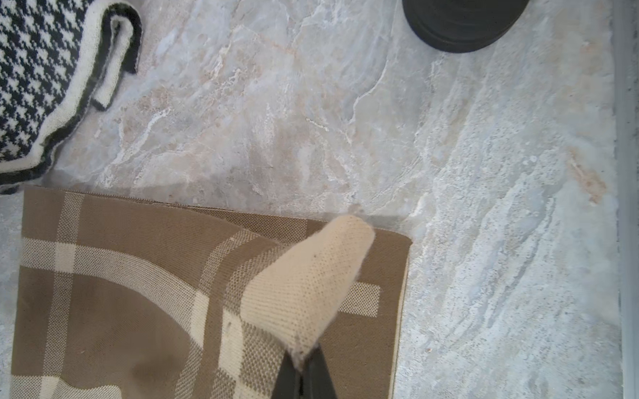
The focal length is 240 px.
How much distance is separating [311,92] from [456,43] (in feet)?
0.485

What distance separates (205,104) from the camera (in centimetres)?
28.1

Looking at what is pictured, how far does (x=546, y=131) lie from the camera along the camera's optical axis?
0.853 feet

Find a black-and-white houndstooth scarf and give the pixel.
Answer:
(14,78)

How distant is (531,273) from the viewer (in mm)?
255

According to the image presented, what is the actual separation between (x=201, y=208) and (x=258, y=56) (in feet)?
0.572

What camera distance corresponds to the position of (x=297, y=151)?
273 mm

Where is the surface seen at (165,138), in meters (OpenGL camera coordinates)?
(-0.185, 0.067, -0.282)

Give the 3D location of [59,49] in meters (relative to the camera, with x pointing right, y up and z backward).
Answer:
(-0.295, 0.160, -0.264)

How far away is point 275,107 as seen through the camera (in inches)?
10.86

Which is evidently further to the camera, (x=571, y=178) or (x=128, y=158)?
(x=128, y=158)

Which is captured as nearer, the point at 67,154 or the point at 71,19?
the point at 71,19

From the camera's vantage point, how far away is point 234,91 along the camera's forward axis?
279mm

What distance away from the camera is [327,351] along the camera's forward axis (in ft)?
0.755

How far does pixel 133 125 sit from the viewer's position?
285 mm

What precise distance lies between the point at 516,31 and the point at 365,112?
6.42 inches

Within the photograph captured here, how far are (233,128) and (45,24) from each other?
0.231 meters
